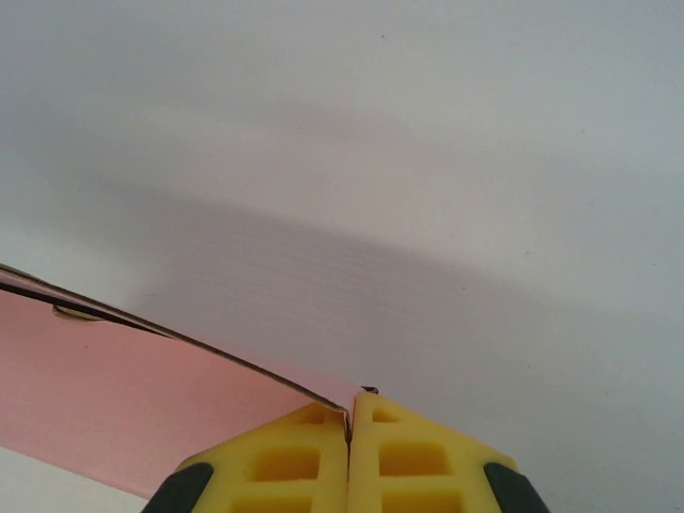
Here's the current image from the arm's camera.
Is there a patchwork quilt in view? Nope
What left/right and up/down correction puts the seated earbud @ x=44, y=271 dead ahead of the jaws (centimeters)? Can't see any seated earbud
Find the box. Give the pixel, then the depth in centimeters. x=139, y=417, 12.0 centimetres
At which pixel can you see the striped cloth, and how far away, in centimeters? No striped cloth in view
